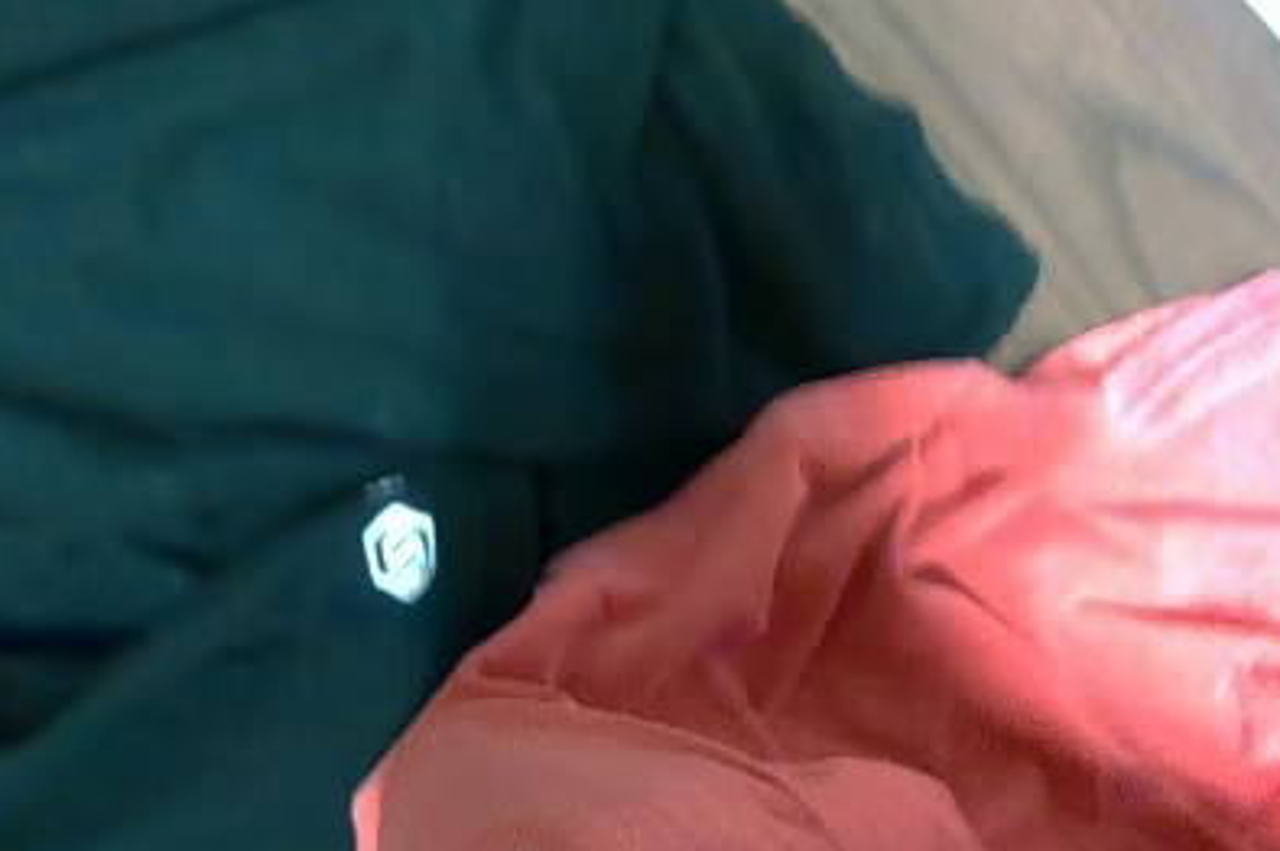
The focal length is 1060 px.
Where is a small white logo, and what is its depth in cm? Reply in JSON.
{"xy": [401, 540], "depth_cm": 23.4}
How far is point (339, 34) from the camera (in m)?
0.272
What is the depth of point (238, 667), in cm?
22.6
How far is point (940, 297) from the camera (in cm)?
31.2
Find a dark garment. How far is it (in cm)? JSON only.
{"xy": [89, 274], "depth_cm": 24.6}
